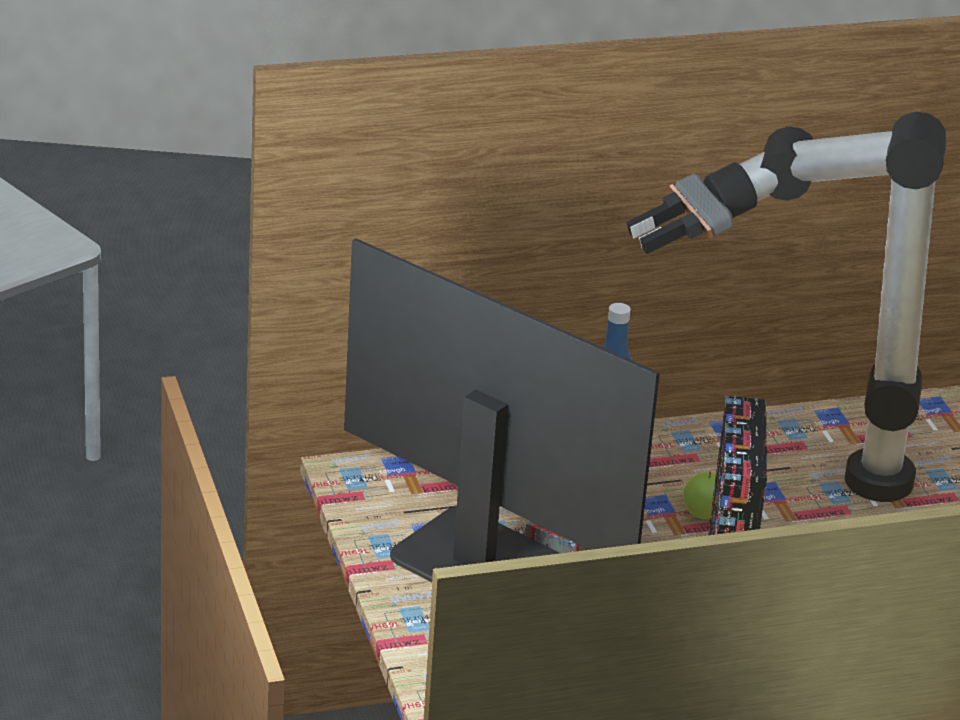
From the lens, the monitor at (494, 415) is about 3.8 meters away.
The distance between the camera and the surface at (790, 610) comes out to 3.6 meters.
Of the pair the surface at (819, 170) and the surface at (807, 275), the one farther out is the surface at (807, 275).
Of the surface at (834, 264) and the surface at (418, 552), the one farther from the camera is the surface at (834, 264).
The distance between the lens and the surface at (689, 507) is 4.0 meters.
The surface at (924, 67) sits 4.5 meters from the camera.
